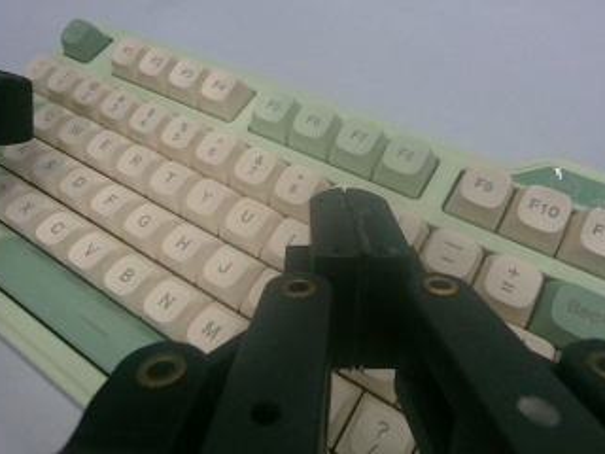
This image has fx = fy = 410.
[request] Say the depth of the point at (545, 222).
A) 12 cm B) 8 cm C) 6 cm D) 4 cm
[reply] A) 12 cm
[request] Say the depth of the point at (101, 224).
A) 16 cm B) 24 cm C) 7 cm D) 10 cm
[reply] A) 16 cm
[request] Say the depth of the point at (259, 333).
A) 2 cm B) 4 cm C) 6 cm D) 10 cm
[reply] C) 6 cm
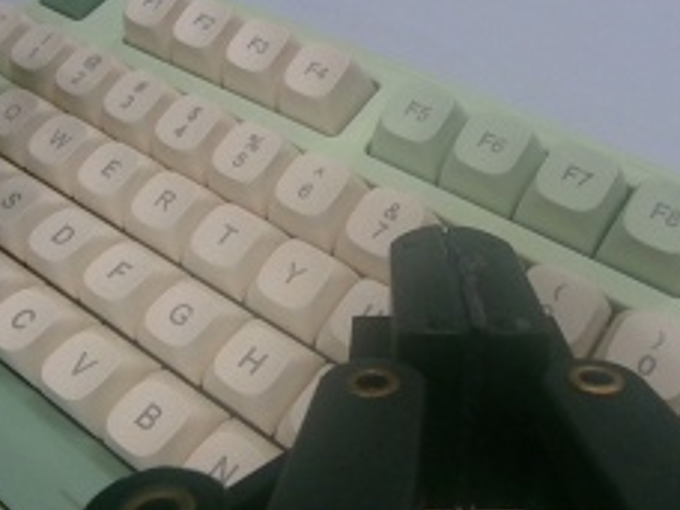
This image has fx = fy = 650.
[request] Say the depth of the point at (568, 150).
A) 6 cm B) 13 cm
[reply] B) 13 cm
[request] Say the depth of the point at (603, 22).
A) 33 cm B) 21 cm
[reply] B) 21 cm
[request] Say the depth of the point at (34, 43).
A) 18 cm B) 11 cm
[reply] A) 18 cm
